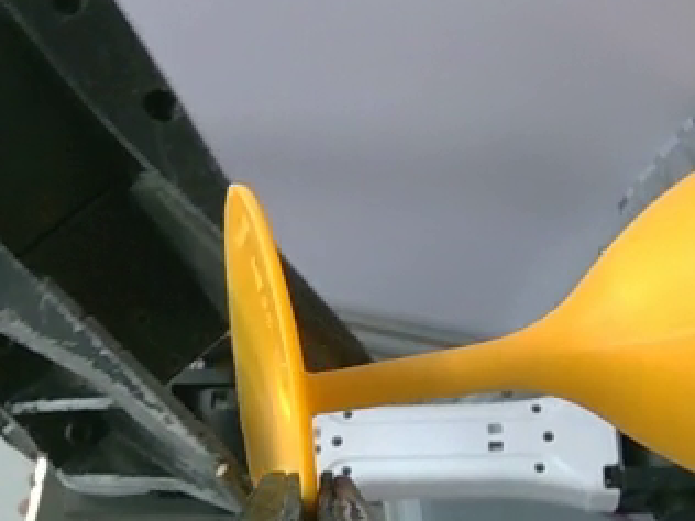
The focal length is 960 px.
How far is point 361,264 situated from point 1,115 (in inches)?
25.33

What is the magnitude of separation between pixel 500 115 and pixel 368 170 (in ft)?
0.37

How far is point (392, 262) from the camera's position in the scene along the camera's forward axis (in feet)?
2.81

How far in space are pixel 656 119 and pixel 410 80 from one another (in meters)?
0.20

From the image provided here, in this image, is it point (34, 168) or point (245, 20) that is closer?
point (34, 168)

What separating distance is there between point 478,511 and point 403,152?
38.7cm

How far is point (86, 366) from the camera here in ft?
0.60

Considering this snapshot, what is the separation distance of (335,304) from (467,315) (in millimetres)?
129

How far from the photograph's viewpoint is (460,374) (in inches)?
6.20

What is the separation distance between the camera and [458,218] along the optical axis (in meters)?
0.82

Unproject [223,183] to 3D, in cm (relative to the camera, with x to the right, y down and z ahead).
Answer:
(-2.7, -1.7, 21.0)

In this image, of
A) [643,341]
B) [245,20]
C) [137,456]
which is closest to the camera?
[643,341]

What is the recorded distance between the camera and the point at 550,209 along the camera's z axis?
2.708 ft

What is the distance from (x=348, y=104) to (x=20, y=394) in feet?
1.75

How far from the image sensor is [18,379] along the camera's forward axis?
22.2 centimetres

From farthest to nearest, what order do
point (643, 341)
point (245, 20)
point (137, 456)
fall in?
point (245, 20) → point (137, 456) → point (643, 341)

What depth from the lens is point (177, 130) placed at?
21.5cm

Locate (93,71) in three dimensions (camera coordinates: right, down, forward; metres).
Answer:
(-0.057, -0.042, 0.216)

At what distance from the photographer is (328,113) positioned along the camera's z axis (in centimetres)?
73.1

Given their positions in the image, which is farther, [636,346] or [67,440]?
[67,440]

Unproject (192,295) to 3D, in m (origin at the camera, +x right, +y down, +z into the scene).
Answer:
(-0.040, 0.009, 0.244)

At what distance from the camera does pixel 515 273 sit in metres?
0.88
